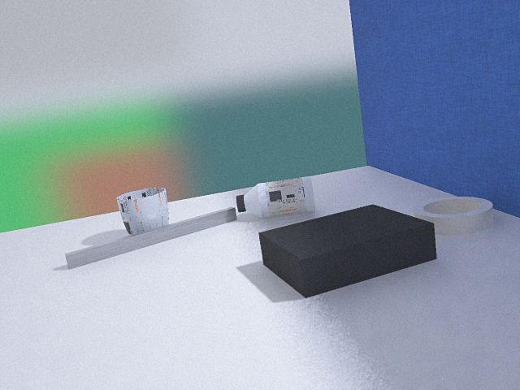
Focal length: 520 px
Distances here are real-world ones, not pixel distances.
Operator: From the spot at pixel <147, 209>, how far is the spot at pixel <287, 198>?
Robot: 232 millimeters.
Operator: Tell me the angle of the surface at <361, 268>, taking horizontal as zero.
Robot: 90°.
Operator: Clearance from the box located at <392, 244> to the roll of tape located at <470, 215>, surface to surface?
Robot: 50 millimeters.
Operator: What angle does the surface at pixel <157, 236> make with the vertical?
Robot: 0°.
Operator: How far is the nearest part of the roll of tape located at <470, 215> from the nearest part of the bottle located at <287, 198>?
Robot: 177 millimeters.
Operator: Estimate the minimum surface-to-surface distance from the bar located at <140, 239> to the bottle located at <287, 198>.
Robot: 6 millimeters.
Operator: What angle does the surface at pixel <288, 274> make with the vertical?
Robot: 0°.
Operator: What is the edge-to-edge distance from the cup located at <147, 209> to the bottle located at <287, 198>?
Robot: 119 millimeters.
